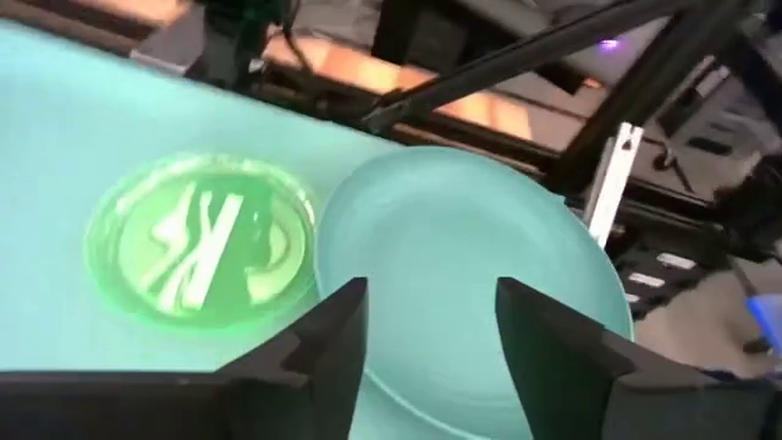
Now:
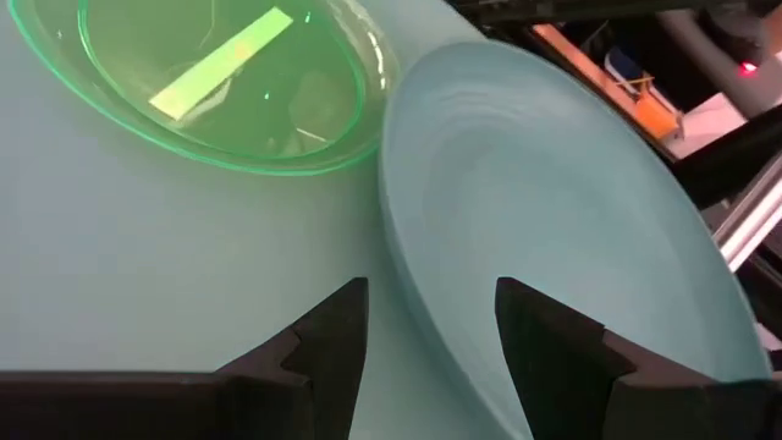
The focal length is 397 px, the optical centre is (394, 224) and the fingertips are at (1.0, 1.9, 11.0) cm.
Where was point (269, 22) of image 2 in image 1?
[230, 206]
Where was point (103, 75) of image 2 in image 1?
[145, 300]
